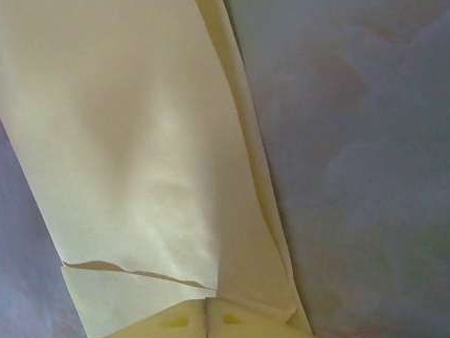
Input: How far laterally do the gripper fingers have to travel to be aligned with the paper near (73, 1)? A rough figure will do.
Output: Left by 3 centimeters.
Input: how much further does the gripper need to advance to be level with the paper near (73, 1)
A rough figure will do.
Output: Roughly 3 centimeters.
